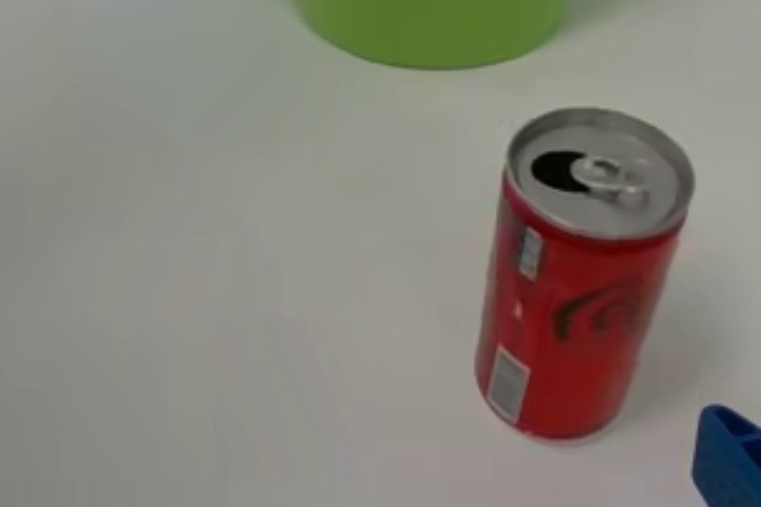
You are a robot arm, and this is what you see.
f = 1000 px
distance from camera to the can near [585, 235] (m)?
It's 0.262 meters away.
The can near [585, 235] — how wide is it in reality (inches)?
About 1.9 inches across.
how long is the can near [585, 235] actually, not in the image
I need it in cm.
Somewhere around 10.6 centimeters.
